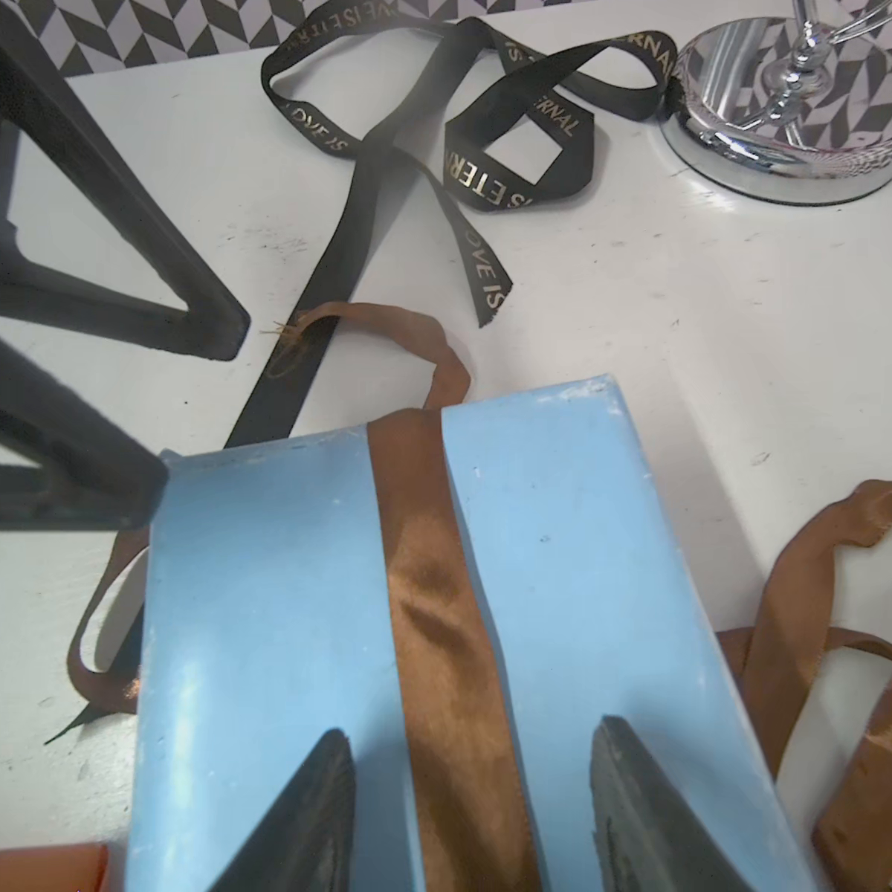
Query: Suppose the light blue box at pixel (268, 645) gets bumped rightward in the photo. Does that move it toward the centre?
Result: Yes.
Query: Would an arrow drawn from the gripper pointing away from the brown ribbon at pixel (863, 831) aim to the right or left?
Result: Left.
